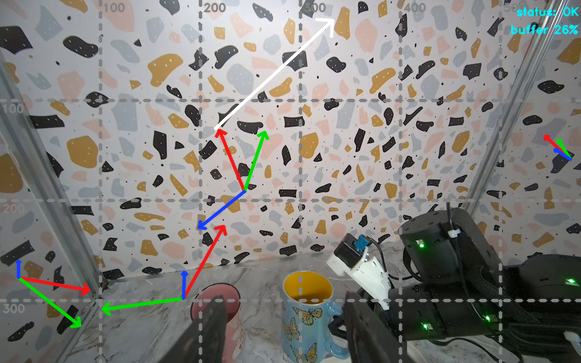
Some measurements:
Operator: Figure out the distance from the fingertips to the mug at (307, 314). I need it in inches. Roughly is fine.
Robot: 10 in
